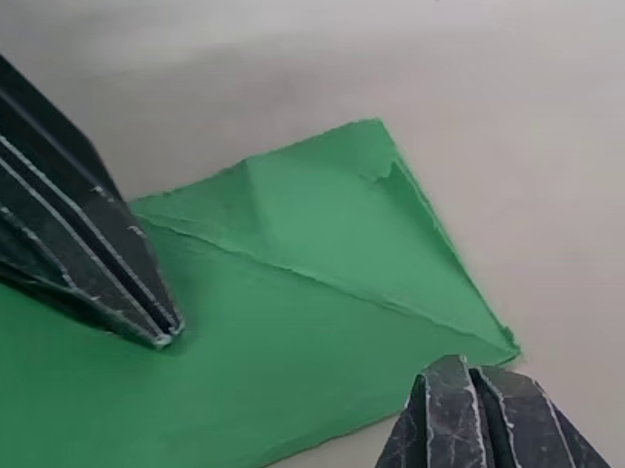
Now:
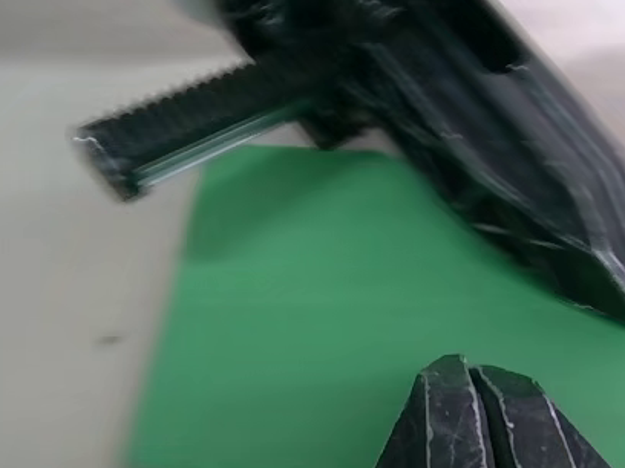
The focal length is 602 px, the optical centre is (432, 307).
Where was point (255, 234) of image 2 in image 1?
out of view
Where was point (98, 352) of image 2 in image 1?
out of view
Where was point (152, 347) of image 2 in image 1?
out of view
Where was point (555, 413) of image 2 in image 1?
on the gripper
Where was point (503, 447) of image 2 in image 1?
on the gripper
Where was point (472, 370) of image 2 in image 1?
on the gripper
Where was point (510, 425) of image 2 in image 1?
on the gripper
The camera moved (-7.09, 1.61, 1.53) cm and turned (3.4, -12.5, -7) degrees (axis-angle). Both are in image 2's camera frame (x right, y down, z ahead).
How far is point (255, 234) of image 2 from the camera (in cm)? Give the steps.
Same point in image 1: out of view, so can't triangulate
Depth by eye ≈ 12.2 cm
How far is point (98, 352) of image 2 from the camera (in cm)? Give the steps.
Same point in image 1: out of view, so can't triangulate
Depth by eye ≈ 11.3 cm
